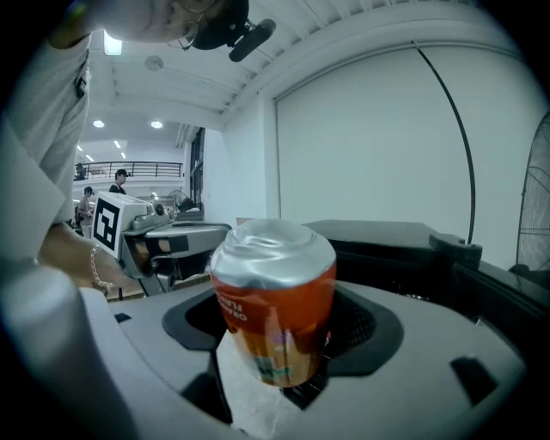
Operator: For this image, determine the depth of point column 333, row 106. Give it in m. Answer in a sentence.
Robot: From the viewpoint of this photo, point column 333, row 106 is 0.9 meters away.
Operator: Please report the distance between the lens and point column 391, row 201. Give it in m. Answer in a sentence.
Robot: The z-distance from the camera to point column 391, row 201 is 0.8 meters.
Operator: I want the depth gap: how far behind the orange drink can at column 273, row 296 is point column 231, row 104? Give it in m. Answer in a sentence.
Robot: Subtracting the depth of the orange drink can at column 273, row 296 from that of point column 231, row 104 gives 1.5 meters.
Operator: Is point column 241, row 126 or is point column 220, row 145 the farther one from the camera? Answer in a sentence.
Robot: Checking point column 241, row 126 against point column 220, row 145, the farther from the camera turns out to be point column 220, row 145.
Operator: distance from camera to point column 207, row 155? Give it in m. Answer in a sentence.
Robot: The z-distance from the camera to point column 207, row 155 is 2.6 meters.
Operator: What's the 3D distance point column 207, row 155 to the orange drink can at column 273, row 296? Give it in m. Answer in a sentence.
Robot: As the crow flies, point column 207, row 155 to the orange drink can at column 273, row 296 is 3.3 meters.
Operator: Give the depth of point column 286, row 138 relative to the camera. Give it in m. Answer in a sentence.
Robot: The camera depth at point column 286, row 138 is 1.3 meters.
